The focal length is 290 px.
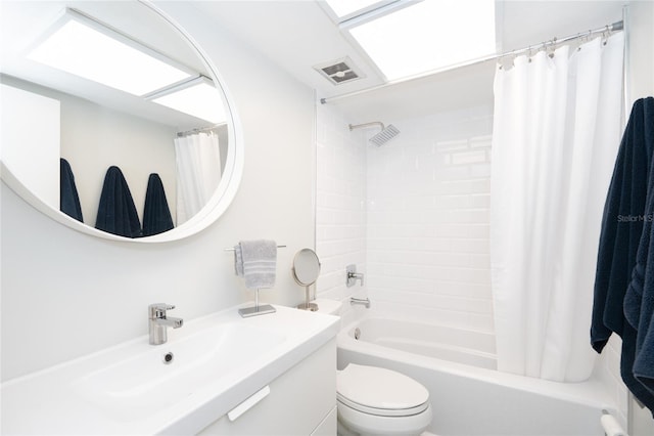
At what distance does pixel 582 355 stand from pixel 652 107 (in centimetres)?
113

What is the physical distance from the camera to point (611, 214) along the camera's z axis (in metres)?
0.93

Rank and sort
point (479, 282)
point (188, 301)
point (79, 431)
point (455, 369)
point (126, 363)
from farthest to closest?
point (479, 282) > point (455, 369) > point (188, 301) > point (126, 363) > point (79, 431)

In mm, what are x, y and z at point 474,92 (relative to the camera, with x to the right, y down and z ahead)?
(1020, -864, 2033)

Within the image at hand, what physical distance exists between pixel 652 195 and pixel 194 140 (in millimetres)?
1464

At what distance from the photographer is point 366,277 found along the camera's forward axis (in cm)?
266

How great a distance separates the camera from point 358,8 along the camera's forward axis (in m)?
1.23

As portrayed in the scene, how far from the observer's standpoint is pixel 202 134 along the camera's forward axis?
125cm

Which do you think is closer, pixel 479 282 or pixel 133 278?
pixel 133 278

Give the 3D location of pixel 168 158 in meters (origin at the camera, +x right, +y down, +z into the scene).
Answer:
(-0.60, -0.23, 1.12)

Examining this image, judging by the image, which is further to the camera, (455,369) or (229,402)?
(455,369)

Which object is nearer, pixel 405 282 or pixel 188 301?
pixel 188 301

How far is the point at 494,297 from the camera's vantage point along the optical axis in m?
1.60

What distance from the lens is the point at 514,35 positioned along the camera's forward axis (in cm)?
143

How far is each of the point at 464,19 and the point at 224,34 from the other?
1083 mm

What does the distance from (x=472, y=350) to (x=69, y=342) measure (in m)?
2.34

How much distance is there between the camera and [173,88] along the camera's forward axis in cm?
115

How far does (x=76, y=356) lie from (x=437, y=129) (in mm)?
2522

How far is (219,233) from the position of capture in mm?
1283

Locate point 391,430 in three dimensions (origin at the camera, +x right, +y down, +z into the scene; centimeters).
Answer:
(27, 87, 121)

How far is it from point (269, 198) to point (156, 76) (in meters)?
0.71

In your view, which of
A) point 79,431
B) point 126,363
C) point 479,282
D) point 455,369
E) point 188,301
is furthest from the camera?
point 479,282

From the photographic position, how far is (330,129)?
2.14 meters
